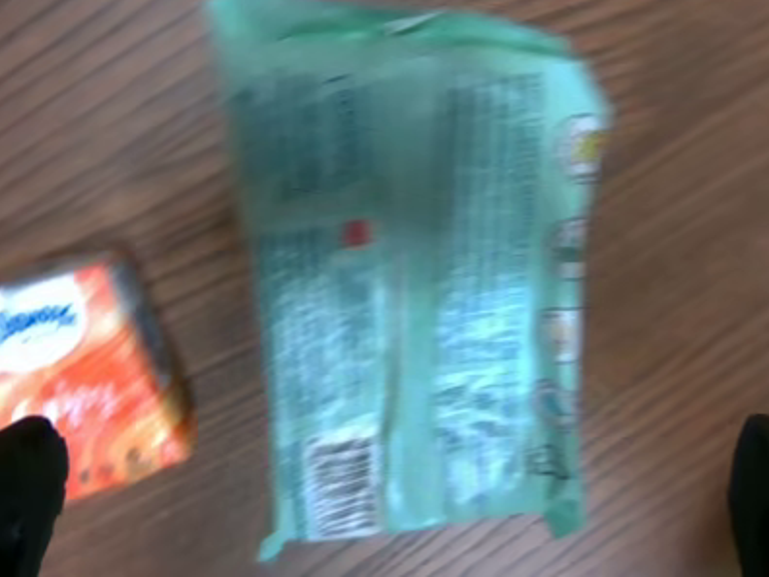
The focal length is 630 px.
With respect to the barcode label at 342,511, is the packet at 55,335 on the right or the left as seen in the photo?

Left

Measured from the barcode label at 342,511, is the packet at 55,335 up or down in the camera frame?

Up

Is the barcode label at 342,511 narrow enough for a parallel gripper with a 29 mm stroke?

Yep

